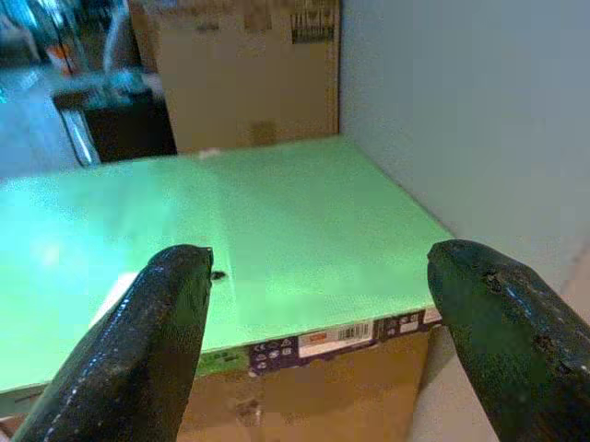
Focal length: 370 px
Of pixel (171, 15) and pixel (484, 354), which is a longer way from the camera?

pixel (171, 15)

between pixel (197, 275) and pixel (133, 94) which is further from camera

pixel (133, 94)

what is distance of pixel (200, 254) to the camera
Report lengths in centimetres.

9.4 centimetres

Order pixel (92, 224) and pixel (348, 317) by distance to the camera: which is closest?

pixel (348, 317)

dist pixel (133, 94) to pixel (200, 254), in centimetres?

112.5 centimetres

